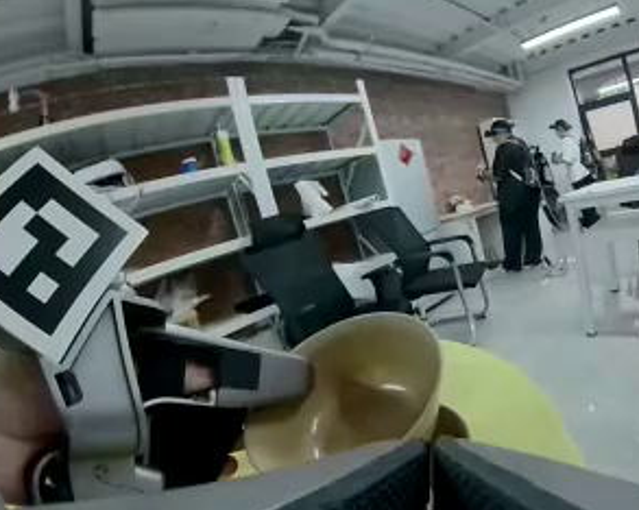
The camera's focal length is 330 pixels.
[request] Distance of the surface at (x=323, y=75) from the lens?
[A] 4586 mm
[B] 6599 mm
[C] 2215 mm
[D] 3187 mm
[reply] D
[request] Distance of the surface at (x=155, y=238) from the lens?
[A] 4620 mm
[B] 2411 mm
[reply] B
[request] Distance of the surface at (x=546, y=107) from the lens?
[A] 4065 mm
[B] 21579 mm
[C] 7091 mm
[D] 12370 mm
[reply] A
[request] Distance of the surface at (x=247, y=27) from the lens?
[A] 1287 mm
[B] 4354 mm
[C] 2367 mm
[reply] C
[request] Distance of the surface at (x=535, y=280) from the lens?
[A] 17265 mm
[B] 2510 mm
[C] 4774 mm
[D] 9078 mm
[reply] B
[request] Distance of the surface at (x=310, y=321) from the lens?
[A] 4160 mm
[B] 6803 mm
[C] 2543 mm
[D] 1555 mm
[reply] D
